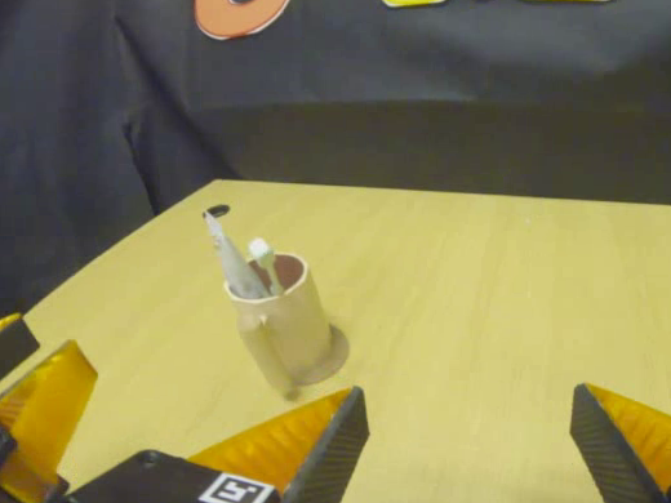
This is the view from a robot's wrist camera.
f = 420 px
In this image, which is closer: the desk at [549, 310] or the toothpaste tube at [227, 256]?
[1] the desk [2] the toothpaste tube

2

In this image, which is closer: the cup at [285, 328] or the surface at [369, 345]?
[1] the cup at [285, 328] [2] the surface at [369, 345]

1

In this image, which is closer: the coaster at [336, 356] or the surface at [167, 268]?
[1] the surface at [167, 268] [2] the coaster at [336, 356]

2

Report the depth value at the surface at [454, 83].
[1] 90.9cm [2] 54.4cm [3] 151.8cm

2

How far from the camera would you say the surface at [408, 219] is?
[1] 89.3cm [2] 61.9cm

2

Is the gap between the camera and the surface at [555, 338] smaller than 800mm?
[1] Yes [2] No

1

